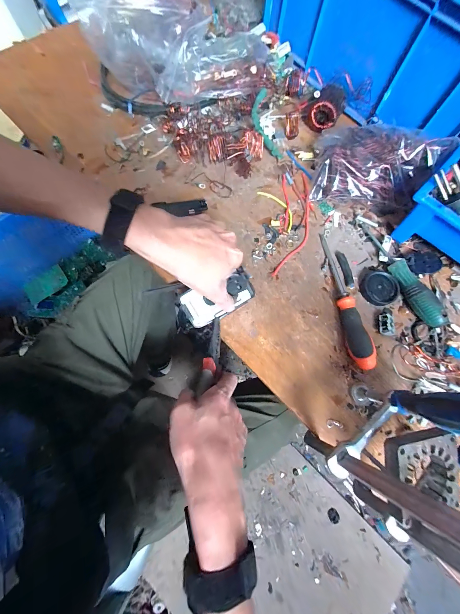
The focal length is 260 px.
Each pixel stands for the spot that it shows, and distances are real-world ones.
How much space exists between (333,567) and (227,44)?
1.451 m

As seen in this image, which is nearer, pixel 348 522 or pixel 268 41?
pixel 268 41

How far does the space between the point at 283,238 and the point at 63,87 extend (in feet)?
1.771

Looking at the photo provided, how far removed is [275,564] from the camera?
85.4 centimetres

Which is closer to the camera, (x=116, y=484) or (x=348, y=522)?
(x=116, y=484)

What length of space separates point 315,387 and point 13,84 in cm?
79.8

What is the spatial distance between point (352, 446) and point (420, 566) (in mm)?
1151

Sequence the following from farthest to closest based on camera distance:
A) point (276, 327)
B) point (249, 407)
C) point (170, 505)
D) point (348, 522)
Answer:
point (348, 522) > point (249, 407) > point (170, 505) > point (276, 327)

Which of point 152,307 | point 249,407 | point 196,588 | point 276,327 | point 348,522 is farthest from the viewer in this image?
point 348,522

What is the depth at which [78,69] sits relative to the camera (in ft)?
1.777

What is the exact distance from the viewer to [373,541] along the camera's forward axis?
2.927 ft

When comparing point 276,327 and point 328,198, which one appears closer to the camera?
point 276,327

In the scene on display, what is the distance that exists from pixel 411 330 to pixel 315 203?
0.832 feet

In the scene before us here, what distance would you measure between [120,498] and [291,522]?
2.528 feet

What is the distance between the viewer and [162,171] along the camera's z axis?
46.3cm

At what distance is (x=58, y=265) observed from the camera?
3.310 feet

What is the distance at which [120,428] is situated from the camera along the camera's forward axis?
449 millimetres

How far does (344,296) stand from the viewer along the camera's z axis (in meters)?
0.378

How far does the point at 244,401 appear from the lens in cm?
52.6

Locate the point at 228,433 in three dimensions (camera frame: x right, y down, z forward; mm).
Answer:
(-1, 126, 258)

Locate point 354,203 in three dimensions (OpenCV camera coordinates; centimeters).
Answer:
(21.6, -18.0, 45.1)

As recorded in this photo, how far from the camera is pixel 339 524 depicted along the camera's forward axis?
0.897m

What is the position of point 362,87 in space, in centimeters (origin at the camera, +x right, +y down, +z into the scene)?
(23.6, -39.1, 46.5)
